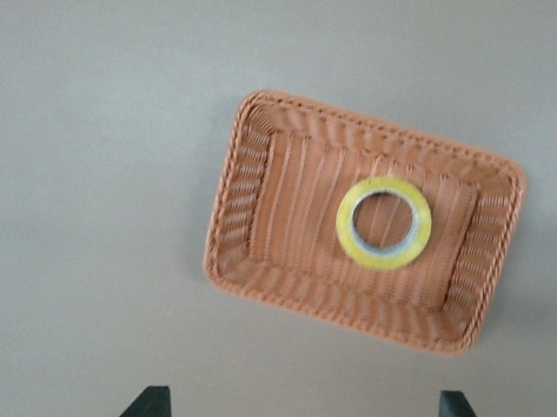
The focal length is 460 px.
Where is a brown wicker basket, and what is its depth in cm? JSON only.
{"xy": [298, 154], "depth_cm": 58.5}
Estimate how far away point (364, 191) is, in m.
0.54
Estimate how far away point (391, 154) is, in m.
0.56
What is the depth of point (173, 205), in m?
0.61
